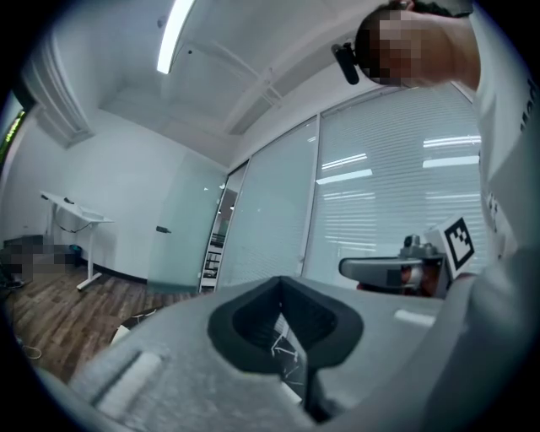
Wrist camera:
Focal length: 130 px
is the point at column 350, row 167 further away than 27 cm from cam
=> yes
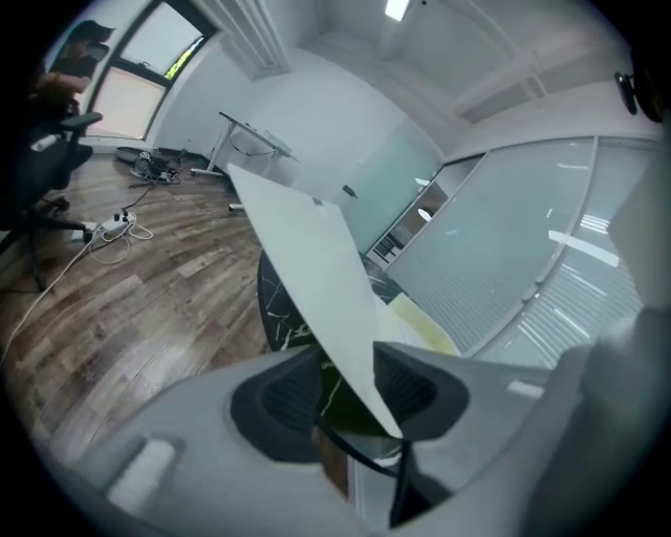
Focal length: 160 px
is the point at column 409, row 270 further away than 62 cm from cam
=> yes
